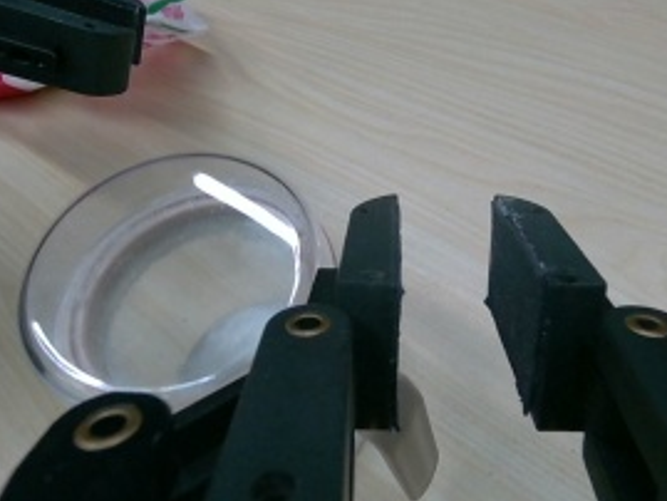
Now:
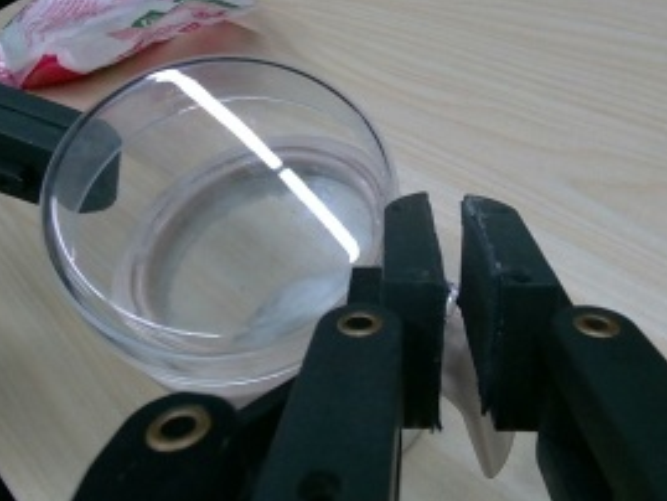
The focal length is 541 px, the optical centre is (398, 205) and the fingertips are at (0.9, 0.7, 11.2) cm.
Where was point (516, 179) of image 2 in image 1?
[453, 210]
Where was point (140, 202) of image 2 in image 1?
[87, 238]
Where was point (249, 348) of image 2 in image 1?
[187, 378]
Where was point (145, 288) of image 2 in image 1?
[84, 334]
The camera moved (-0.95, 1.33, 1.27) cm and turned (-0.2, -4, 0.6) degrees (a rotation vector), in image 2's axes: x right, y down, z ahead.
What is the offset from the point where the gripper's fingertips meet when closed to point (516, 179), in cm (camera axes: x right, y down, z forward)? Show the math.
In image 1: (453, 210)
Lens distortion: small
Corrected for the turn = (453, 210) rotated by (0.2, 4, -0.6) degrees = (492, 207)
Disparity in y = 207 - 179 = 28 px
Pixels from centre = 207 - 205 = 2 px
Depth = (focal length * move down - pixels from centre * move ahead) / disparity = (541 * 1.33 - 2 * 1.27) / 28 = (719.53 - 2.54) / 28 = 716.99 / 28 = 25.6 cm
Right of the camera = (x - centre x) * depth / focal length = (516 - 398) * 25.6 / 541 = 5.6 cm
Down from the camera = (y - centre y) * depth / focal length = (179 - 205) * 25.6 / 541 = -1.2 cm
Offset = (right, down, depth) - fingertips = (5.6, -1.2, 25.6) - (0.9, 0.7, 11.2) = (4.7, -1.9, 14.4) cm
Between the fingers? no
